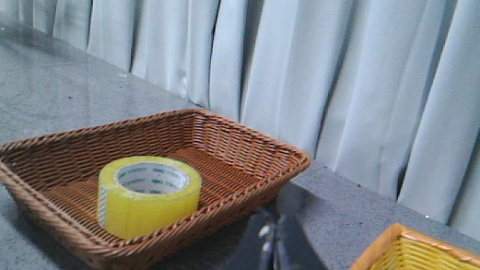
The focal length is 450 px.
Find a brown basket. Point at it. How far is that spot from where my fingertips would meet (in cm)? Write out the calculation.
Where the fingertips would meet: pixel (277, 245), depth ~ 11.7 cm
Brown basket: pixel (48, 171), depth ~ 53.9 cm
Forward = object depth - fingertip depth = 53.9 - 11.7 = 42.2 cm
Right of the fingertips ~ -26.9 cm
Down from the fingertips ~ 2.6 cm
Distance = sqrt(forward**2 + right**2 + down**2) = sqrt(42.2**2 + (-26.9)**2 + 2.6**2) = 50.1 cm
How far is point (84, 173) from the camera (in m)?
0.57
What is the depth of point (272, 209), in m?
0.61
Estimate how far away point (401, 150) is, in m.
0.68
